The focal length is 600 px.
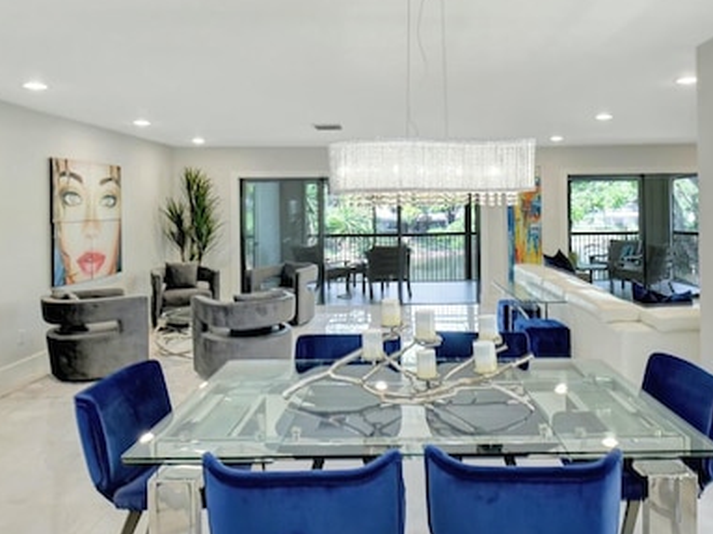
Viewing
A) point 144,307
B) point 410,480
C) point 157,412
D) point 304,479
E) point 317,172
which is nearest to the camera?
point 304,479

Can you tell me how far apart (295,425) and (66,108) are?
4.20 meters

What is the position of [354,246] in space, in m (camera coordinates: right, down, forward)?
(-0.01, -0.33, 9.13)

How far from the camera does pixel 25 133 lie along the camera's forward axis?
5287 mm

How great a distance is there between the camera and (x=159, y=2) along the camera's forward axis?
263 cm

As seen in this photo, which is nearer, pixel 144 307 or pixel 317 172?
pixel 144 307

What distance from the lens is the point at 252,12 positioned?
273cm

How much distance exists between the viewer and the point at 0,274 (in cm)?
506

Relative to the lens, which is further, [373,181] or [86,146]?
[86,146]

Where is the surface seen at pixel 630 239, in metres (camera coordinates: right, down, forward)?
(4.09, -0.42, 8.63)

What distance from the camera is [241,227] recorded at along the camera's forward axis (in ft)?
28.2

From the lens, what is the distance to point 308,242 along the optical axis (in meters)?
8.87

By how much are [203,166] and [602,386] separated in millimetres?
6886

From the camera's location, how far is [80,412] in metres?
2.27

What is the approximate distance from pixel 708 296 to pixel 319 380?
2185 millimetres

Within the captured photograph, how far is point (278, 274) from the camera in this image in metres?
8.25

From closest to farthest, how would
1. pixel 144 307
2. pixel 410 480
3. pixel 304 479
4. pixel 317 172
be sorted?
pixel 304 479, pixel 410 480, pixel 144 307, pixel 317 172

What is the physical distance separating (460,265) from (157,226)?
4.49m

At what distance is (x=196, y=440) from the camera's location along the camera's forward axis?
88.5 inches

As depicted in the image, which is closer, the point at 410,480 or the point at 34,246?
the point at 410,480

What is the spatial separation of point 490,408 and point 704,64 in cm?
229

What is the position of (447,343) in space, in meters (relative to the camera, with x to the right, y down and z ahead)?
(0.53, 0.43, 3.46)

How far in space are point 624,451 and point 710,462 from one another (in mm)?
464
